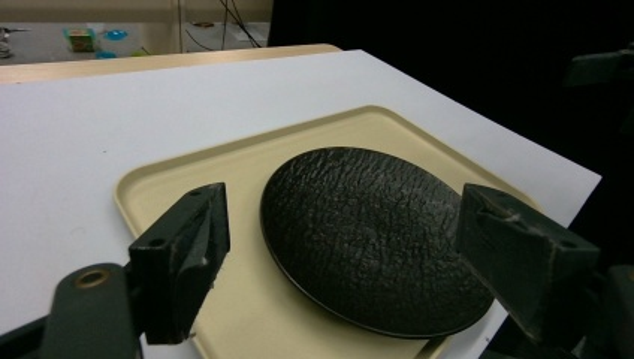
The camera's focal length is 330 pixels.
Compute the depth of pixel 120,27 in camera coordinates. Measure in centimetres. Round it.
Approx. 219 cm
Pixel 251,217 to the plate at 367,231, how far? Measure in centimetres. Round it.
Approx. 10 cm
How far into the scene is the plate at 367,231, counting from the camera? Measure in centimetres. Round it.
Approx. 29 cm
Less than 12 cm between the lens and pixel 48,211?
No
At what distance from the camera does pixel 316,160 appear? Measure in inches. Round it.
Approx. 13 in
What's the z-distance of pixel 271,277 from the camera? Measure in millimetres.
Approx. 247 mm
